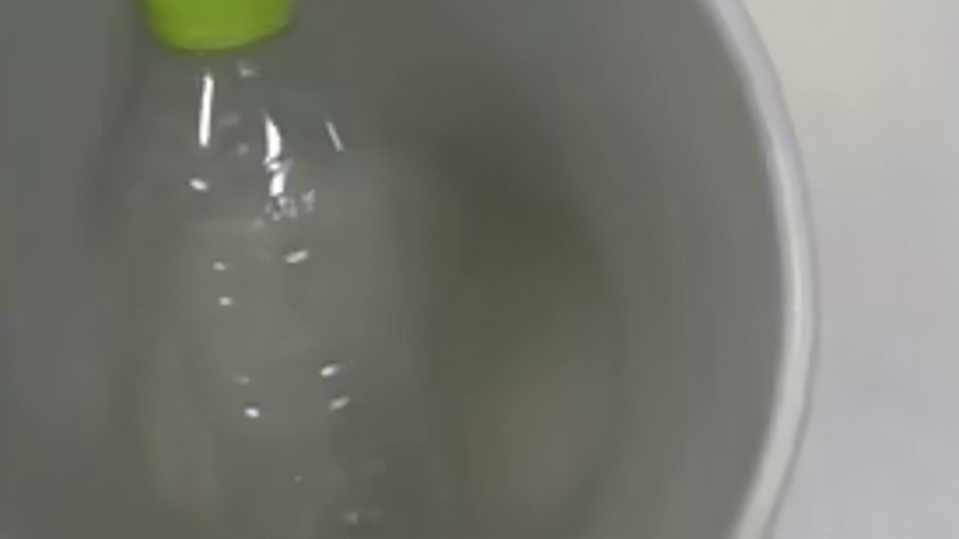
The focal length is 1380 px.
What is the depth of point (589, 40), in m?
0.277
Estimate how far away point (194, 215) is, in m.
0.390
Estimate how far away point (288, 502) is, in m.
0.403
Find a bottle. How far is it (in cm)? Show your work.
Position in the image: (281, 299)
Edges: (128, 280), (447, 276)
Size in pixels = √((447 - 128)² + (280 - 276)²) = 319 px
Physical size ≈ 9.0 cm
Depth = focal length × physical size / size in pixels = 1380 × 9.0 / 319 = 38.9 cm
